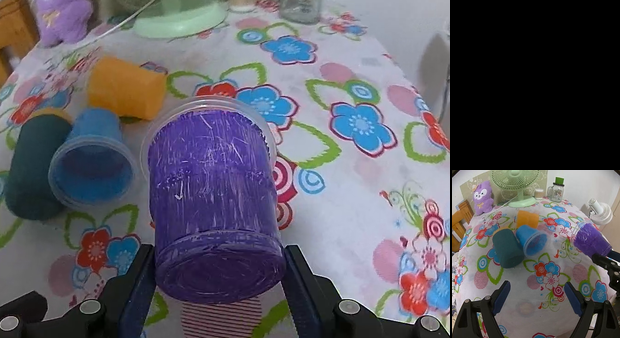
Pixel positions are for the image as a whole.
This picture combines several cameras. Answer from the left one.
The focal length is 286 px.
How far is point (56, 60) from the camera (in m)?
0.441
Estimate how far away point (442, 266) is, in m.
0.186
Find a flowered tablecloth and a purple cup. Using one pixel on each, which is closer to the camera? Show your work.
Flowered tablecloth: pixel (361, 186), depth ≈ 24.0 cm
Purple cup: pixel (214, 196), depth ≈ 10.4 cm
Depths: 10.4 < 24.0
Closer to the camera: purple cup
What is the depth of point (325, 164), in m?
0.258
